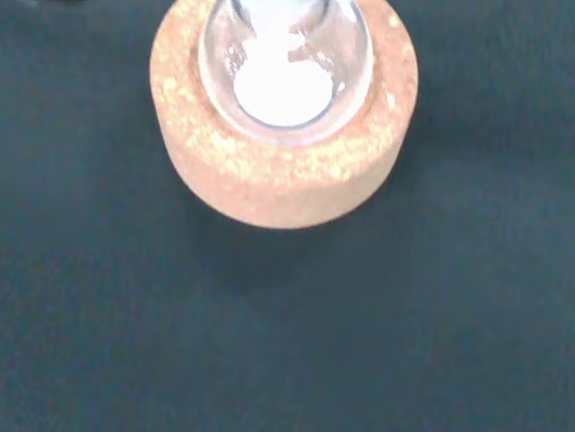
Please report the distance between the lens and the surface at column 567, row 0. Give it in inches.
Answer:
~10.9in.
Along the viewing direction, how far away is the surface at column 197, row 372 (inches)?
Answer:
~8.8in.
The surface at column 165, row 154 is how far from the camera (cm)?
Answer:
~25.0cm.
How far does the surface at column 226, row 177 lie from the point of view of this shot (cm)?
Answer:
~22.3cm.
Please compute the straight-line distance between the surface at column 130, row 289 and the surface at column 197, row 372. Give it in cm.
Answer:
~3.2cm.
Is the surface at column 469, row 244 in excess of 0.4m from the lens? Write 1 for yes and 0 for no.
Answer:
0
